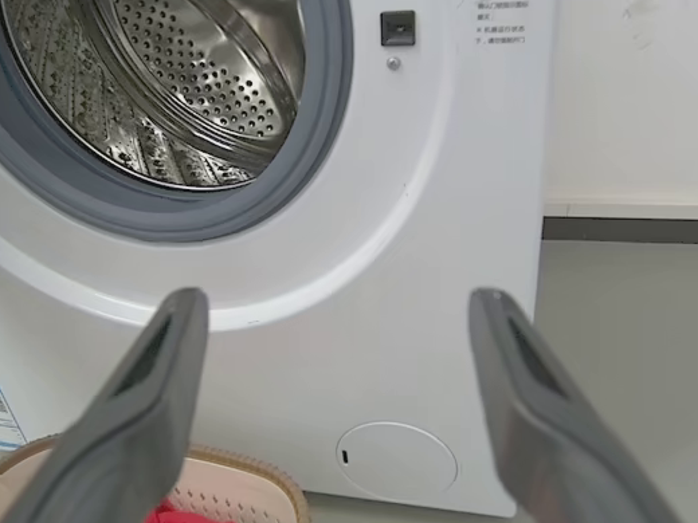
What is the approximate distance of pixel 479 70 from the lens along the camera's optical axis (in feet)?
1.360

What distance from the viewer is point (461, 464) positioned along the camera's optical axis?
1.995 feet

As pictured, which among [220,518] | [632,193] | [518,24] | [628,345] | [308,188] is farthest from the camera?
[632,193]

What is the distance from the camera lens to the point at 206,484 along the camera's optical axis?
58.1cm

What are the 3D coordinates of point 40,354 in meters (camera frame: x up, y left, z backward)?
(-0.092, 0.307, -0.647)

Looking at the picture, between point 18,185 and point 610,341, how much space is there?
28.86 inches

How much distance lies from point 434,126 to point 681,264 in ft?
2.420

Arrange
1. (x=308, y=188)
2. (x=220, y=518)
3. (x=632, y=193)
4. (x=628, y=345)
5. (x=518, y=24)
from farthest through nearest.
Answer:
(x=632, y=193)
(x=628, y=345)
(x=220, y=518)
(x=308, y=188)
(x=518, y=24)

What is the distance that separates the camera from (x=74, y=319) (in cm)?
61.0

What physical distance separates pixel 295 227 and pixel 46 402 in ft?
1.198

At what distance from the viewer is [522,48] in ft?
1.321

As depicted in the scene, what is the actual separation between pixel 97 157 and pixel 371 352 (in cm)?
31.9

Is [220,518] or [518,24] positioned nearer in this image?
[518,24]

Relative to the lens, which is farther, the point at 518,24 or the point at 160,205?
the point at 160,205

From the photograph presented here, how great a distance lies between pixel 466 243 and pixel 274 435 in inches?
11.22

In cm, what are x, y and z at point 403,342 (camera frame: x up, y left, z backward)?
(-6.6, -4.4, -54.3)

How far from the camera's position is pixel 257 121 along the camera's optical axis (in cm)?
88.1

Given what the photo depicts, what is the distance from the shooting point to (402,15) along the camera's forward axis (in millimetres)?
425

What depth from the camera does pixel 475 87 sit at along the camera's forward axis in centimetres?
42.0

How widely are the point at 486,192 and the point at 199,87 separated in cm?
53.6

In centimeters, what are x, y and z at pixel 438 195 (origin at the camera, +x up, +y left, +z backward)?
(4.7, -6.1, -46.4)

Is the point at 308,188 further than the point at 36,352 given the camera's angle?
No

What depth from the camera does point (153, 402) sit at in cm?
8.5
